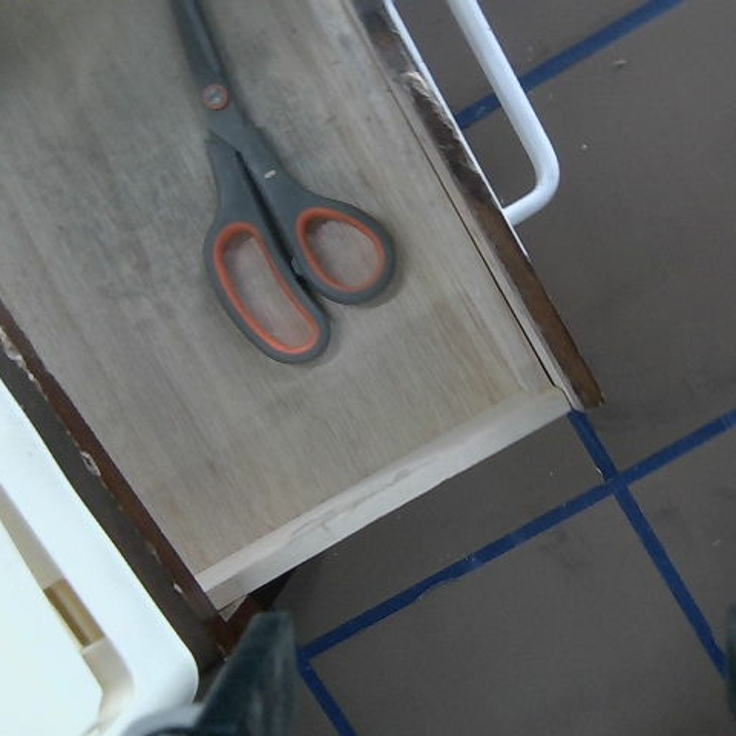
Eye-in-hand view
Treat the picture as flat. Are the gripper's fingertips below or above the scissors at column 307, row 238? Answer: Below.
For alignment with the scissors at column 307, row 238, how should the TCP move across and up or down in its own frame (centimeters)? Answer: 7.7 centimeters left; 9.9 centimeters up.
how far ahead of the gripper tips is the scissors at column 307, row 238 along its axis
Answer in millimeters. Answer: 164 millimeters.
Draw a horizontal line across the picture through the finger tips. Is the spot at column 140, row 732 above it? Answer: No.
